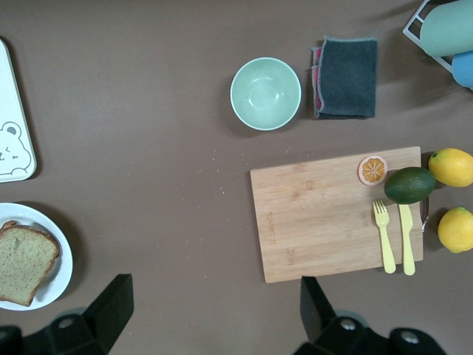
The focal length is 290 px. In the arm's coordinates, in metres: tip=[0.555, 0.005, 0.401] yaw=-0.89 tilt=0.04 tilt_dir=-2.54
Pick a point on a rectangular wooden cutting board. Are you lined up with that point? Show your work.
Rectangular wooden cutting board: at (318, 229)
Going straight down, the gripper lands at: (231, 177)
Offset right in the image ≈ 0.172 m
Offset up in the image ≈ -0.106 m
Image right, in the arm's axes = (cos(yaw), sin(yaw)) = (cos(-0.89), sin(-0.89)) = (0.629, -0.777)
Image up, in the arm's axes = (-sin(yaw), cos(yaw)) = (0.777, 0.629)
Move = offset right · image right + offset up · image up = 0.172 · (0.629, -0.777) + (-0.106) · (0.777, 0.629) = (0.026, -0.200) m
Goal = tip + move = (0.555, 0.005) + (0.026, -0.200) = (0.581, -0.195) m
Distance to move = √(0.026² + (-0.200)²) = 0.202 m
Lined up (within 0.02 m)? 0.202 ≥ 0.02, so no
